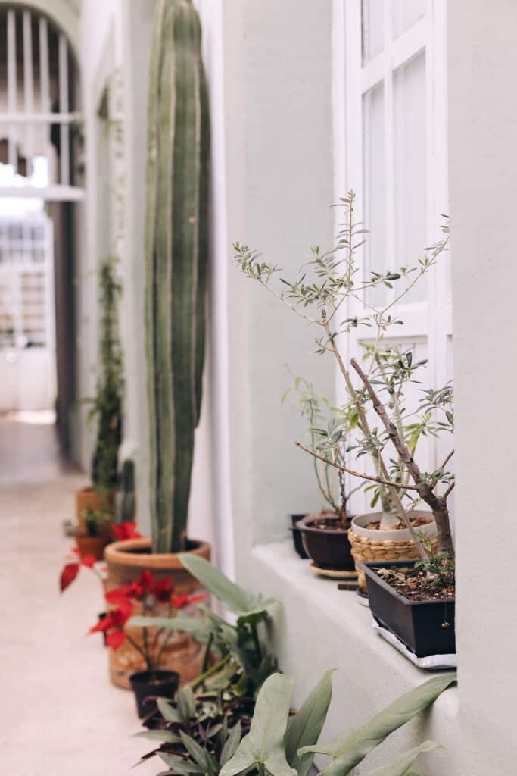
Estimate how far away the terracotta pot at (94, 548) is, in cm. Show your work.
Opposite edges: (74, 540), (110, 540)
Physical size ≈ 20.5 cm
Size in the image = 110 - 74 = 36 px
Focal length ≈ 940 px
Distance from the camera = focal length * physical size / size in the image = 940 * 20.5 / 36 = 535.3 cm
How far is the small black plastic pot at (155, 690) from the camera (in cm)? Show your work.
Opposite edges: (144, 670), (144, 720)
Physical size ≈ 14.9 cm
Size in the image = 720 - 670 = 50 px
Distance from the camera = focal length * physical size / size in the image = 940 * 14.9 / 50 = 280.1 cm
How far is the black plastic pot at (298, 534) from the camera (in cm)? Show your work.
Opposite edges: (297, 514), (300, 558)
Physical size ≈ 12.0 cm
Size in the image = sqrt((300 - 297)^2 + (558 - 514)^2) = 44 px
Distance from the camera = focal length * physical size / size in the image = 940 * 12.0 / 44 = 256.4 cm
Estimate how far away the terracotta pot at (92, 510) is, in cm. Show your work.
Opposite edges: (90, 486), (90, 535)
Physical size ≈ 29.5 cm
Size in the image = 535 - 486 = 49 px
Distance from the camera = focal length * physical size / size in the image = 940 * 29.5 / 49 = 565.9 cm
